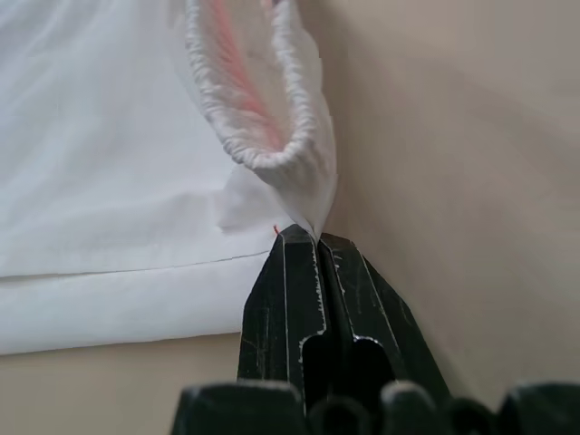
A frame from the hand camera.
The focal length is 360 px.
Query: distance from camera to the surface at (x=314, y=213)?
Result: 3.1in
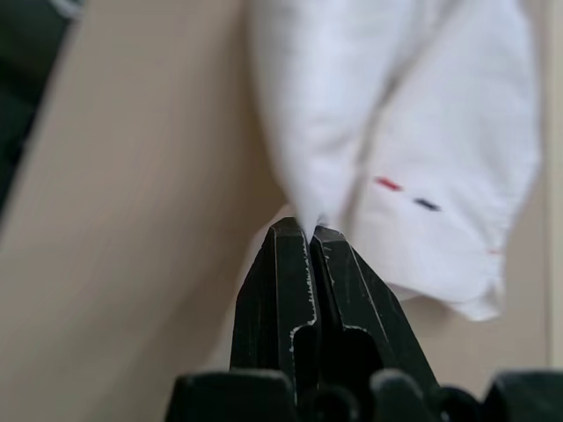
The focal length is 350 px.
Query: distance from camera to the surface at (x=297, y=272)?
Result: 2.6in
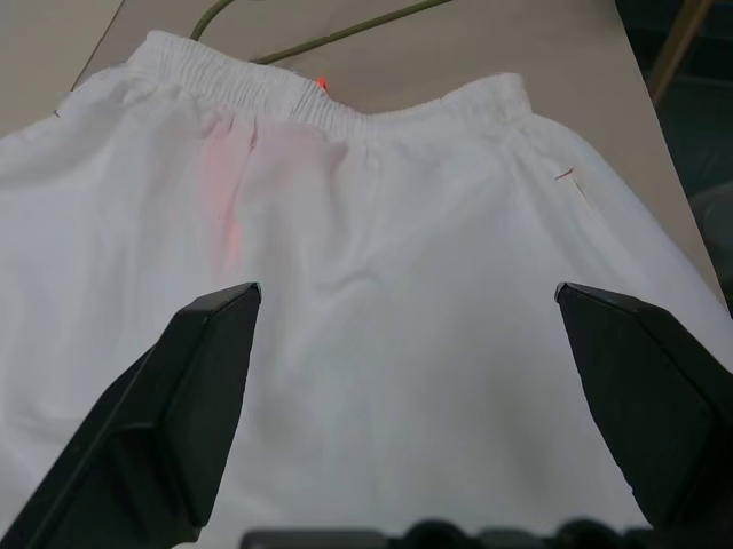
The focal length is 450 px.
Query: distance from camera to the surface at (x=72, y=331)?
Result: 8.9in
